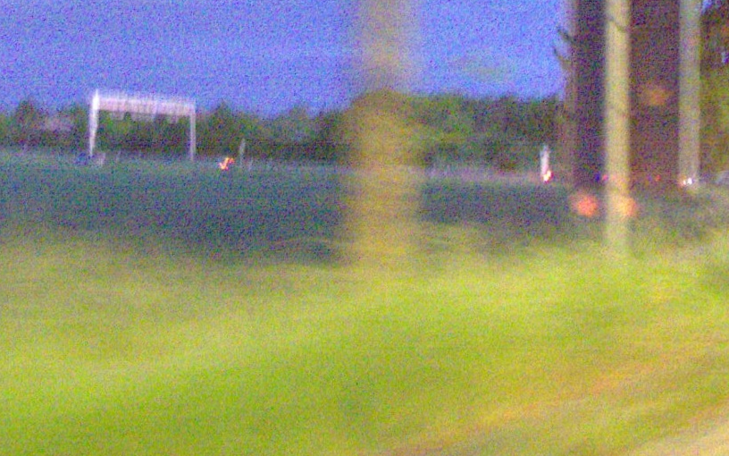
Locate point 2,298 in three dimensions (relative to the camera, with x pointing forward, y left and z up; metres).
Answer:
(16.38, 6.88, -1.29)

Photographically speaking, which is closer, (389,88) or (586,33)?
(389,88)

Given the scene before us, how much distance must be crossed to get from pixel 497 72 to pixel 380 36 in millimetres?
815

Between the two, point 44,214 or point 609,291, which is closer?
point 609,291

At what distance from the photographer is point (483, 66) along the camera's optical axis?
20.3 feet

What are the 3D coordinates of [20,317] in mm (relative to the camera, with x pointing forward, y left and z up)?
(14693, 5833, -1471)

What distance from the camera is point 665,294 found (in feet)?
21.1

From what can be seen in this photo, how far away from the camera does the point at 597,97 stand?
10698 millimetres

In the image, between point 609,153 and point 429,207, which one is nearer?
point 609,153

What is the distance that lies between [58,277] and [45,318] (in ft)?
14.7

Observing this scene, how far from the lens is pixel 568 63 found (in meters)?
10.9

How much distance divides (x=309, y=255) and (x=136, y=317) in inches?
411

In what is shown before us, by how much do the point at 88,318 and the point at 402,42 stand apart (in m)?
9.62

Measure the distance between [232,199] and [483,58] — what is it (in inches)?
1844

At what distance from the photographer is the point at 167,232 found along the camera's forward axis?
31.5 metres

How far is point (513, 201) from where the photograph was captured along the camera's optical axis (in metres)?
53.0

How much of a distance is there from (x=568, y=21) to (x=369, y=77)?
5.68 meters

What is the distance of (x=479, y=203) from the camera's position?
169 ft

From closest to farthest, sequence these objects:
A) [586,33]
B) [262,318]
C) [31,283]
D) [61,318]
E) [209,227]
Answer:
1. [586,33]
2. [61,318]
3. [262,318]
4. [31,283]
5. [209,227]

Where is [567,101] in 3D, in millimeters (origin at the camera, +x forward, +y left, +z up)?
(10971, -2434, 1488)

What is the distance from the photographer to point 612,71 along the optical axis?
10.2 m

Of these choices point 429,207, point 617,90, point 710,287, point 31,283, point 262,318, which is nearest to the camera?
point 710,287

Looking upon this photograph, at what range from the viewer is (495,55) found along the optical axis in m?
6.07
